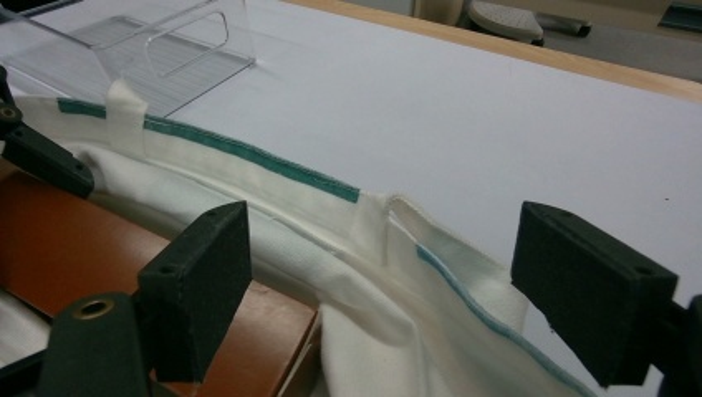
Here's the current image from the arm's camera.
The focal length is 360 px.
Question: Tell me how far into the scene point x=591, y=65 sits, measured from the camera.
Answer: 42.0 cm.

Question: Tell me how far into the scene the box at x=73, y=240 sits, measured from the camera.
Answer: 17.0 cm.

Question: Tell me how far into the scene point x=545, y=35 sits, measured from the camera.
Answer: 173.0 cm.

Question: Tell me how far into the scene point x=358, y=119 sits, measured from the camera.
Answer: 31.8 cm.

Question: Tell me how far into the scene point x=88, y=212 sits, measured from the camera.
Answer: 17.9 cm.

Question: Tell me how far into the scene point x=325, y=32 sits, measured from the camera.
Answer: 44.4 cm.

